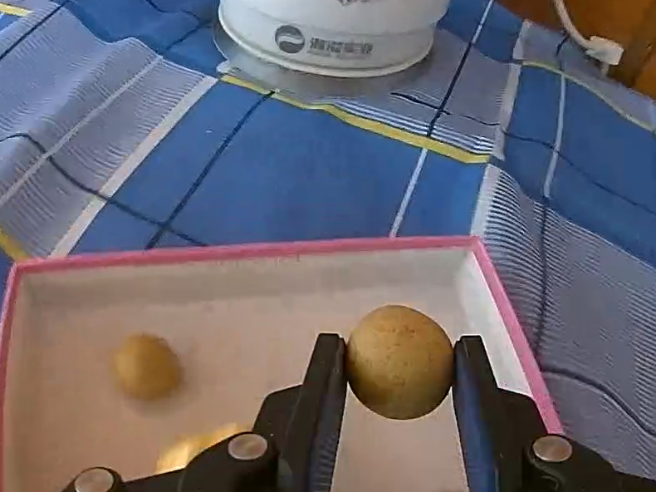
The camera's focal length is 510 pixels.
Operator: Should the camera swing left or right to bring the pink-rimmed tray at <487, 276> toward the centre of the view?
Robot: Right.
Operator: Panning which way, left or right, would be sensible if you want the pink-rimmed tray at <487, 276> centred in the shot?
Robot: Right.
